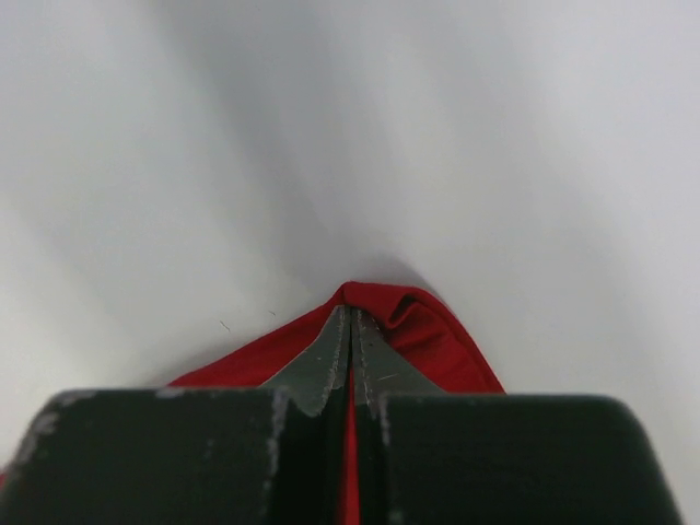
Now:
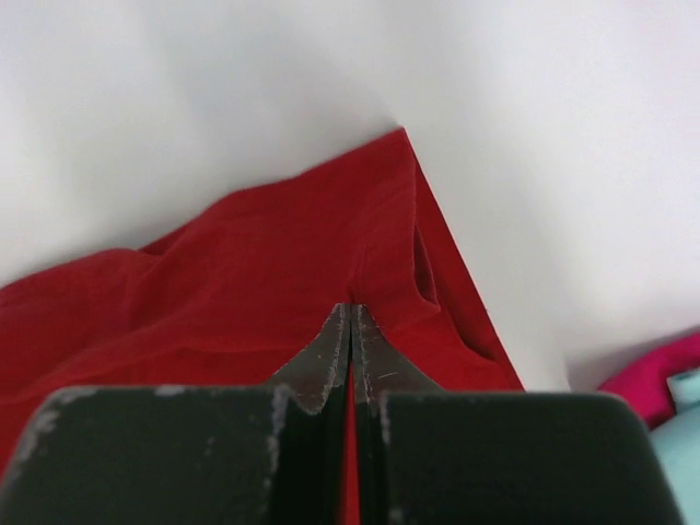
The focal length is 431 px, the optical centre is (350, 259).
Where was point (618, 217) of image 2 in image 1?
out of view
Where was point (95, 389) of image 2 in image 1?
on the gripper
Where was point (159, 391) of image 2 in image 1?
on the gripper
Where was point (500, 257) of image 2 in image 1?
out of view
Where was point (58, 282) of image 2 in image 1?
out of view
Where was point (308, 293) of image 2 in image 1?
out of view
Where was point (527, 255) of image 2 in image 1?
out of view
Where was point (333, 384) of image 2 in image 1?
on the gripper
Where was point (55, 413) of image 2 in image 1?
on the gripper
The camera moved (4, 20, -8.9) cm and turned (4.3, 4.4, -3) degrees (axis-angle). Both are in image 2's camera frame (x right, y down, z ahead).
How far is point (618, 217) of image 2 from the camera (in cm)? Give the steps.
Match in image 1: out of view, so can't triangulate
Estimated depth ≈ 26.3 cm
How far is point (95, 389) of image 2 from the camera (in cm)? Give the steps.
Match in image 1: it moves with the camera, so can't triangulate
Estimated depth ≈ 3.6 cm
